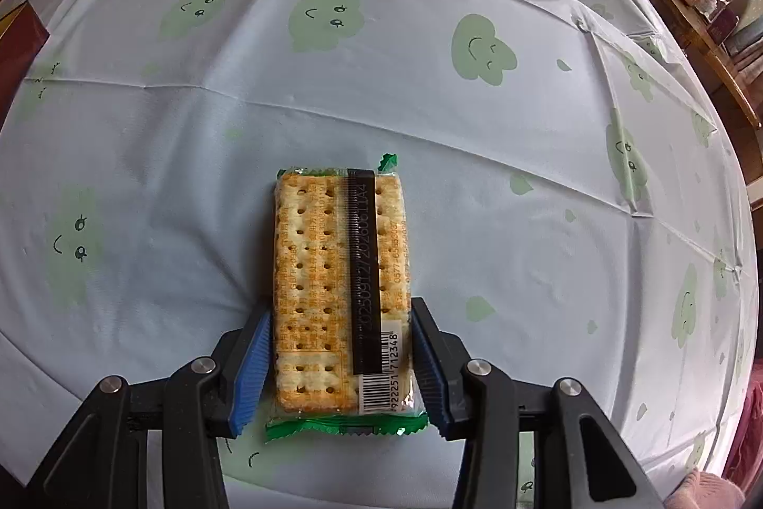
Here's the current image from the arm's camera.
Question: Estimate the cracker packet's real width, not how big it looks in the image. Tell me briefly.
Answer: Around 4.6 centimeters across.

